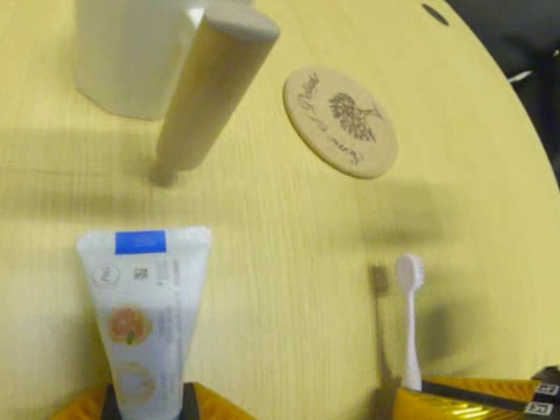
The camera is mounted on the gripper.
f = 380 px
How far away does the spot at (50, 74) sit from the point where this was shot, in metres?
Roughly 0.159 metres from the viewpoint.
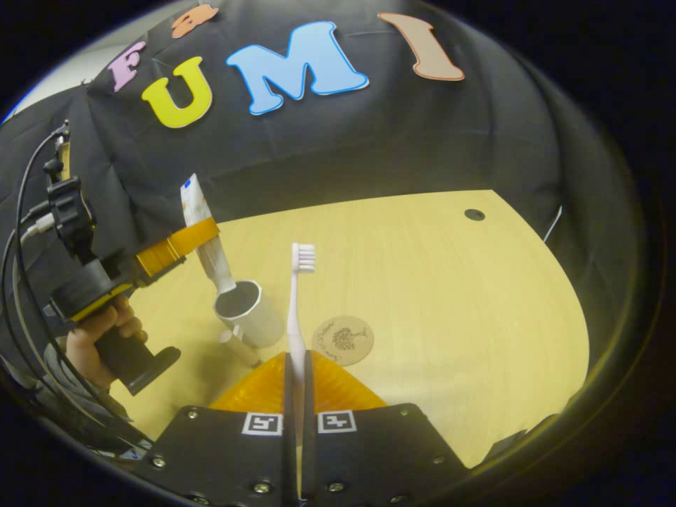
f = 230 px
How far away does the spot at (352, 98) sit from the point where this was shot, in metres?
Roughly 0.441 metres from the viewpoint.
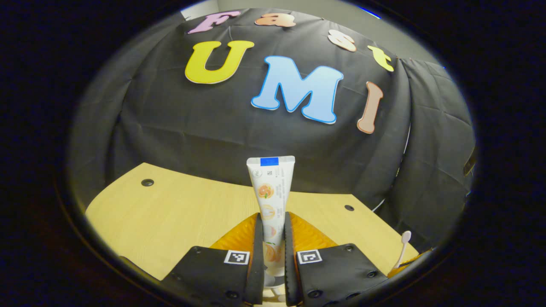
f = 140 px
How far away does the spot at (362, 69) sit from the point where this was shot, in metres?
Roughly 0.464 metres from the viewpoint.
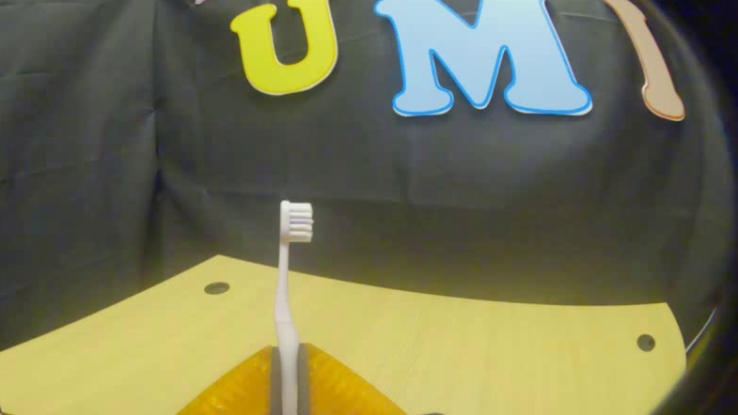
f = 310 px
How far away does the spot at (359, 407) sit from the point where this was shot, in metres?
Roughly 0.084 metres from the viewpoint.
